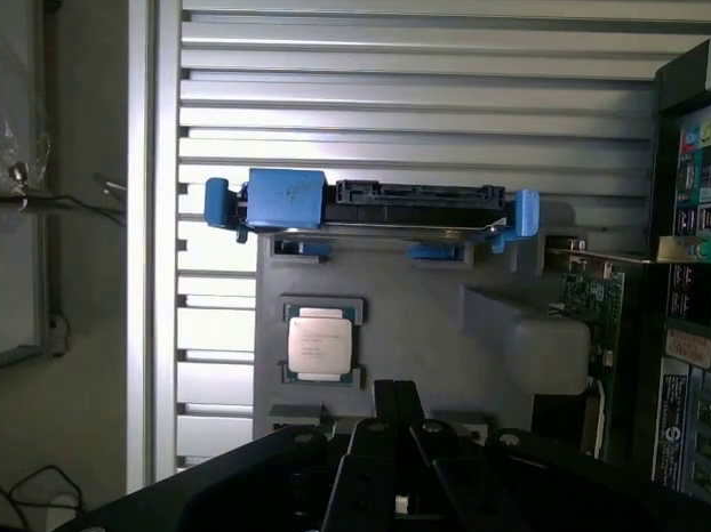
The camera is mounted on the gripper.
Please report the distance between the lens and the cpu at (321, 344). Looks like 30.0 centimetres.
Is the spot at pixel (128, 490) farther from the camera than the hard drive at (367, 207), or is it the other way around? The spot at pixel (128, 490) lies farther out.
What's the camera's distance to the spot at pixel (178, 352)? The depth is 32.7 centimetres.
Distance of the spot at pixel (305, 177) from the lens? The depth is 15.7 centimetres.
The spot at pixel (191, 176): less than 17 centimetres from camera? No.
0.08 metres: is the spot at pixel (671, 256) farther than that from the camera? Yes.
